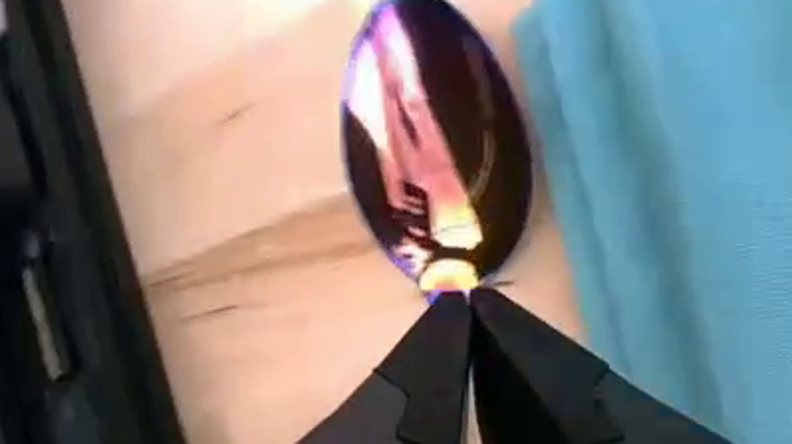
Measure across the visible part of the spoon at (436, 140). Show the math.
True span ≈ 3.8 cm
Endpoints: (348, 170), (519, 113)
Span in pixels = √((519 − 348)² + (170 − 113)²) = 180 px
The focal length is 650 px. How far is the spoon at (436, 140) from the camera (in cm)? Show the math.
Distance from the camera = focal length × true span / span in pixels = 650 × 3.8 / 180 = 13.7 cm
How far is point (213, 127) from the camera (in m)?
0.188
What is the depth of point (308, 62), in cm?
17.0
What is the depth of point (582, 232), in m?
0.134
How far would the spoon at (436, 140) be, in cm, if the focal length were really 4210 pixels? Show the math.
Distance from the camera = focal length × true span / span in pixels = 4210 × 3.8 / 180 = 88.9 cm
